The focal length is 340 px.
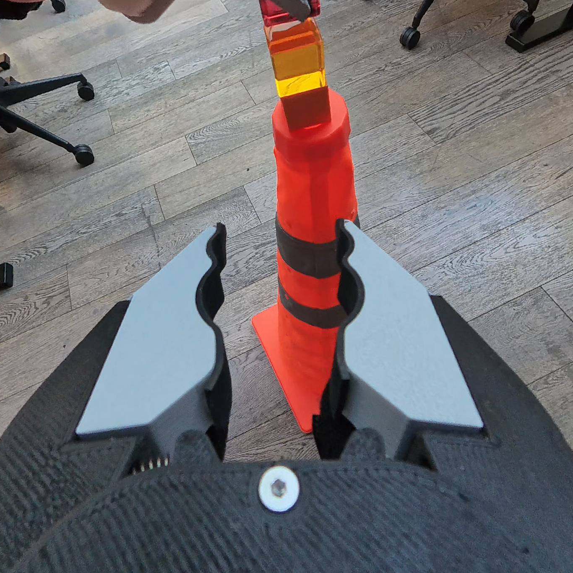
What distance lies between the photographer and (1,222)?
3.787ft

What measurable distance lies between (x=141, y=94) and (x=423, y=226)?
122.1cm

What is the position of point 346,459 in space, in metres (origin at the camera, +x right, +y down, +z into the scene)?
(0.010, 0.027, 0.057)

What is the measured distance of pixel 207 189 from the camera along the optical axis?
1079mm

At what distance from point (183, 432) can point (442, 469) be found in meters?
0.047

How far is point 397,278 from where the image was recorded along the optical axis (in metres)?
0.100

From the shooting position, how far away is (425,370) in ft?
0.245

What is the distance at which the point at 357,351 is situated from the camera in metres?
0.079

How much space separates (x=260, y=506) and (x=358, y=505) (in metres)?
0.014

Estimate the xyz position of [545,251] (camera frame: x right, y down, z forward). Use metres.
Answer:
(0.656, -0.093, 0.851)

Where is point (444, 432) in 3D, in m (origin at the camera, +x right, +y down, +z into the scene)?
(0.029, 0.026, 0.065)

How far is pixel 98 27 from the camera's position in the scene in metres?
1.560

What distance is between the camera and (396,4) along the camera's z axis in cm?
130.2

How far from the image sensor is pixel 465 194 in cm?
94.0

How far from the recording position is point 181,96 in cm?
127.3
